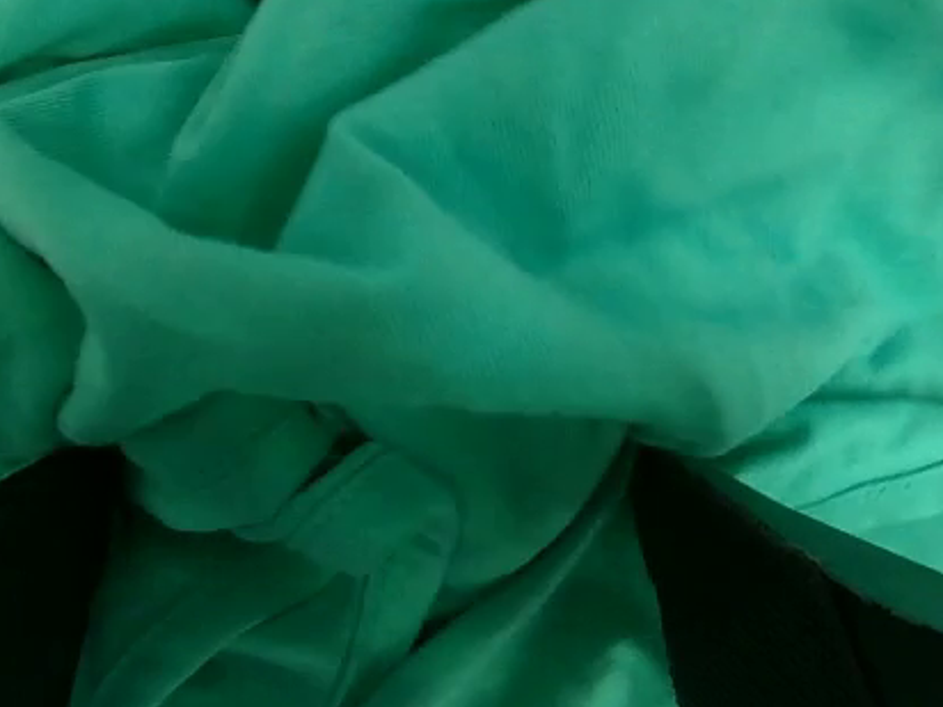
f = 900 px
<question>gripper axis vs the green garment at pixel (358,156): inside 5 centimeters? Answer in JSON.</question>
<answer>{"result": false}</answer>
